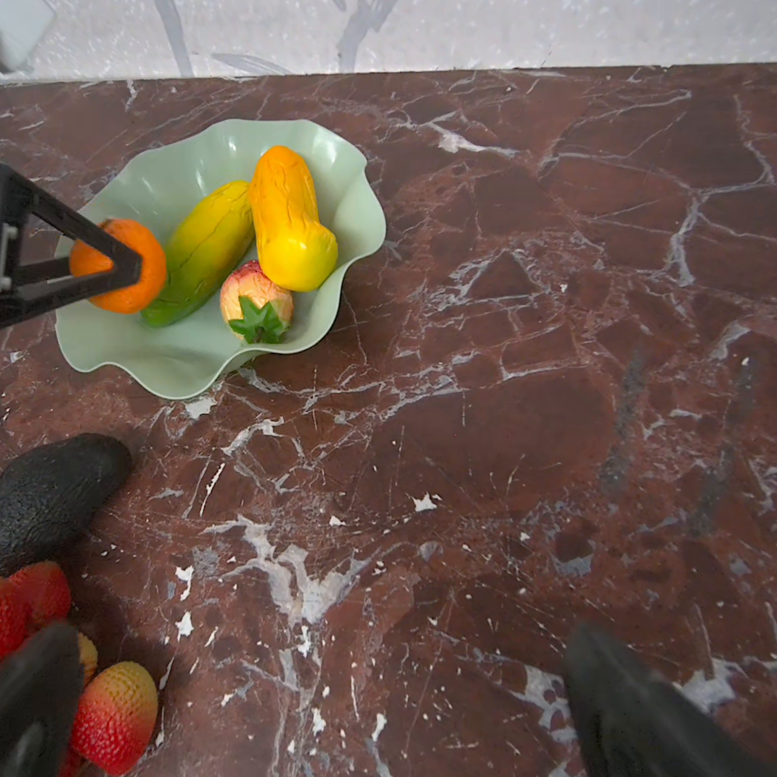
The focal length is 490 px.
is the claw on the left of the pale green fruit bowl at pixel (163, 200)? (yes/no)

no

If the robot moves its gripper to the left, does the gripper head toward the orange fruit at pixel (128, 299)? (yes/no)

yes

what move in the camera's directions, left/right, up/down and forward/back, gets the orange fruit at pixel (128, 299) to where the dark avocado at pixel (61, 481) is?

left by 3.4 cm, down by 9.6 cm, back by 1.1 cm

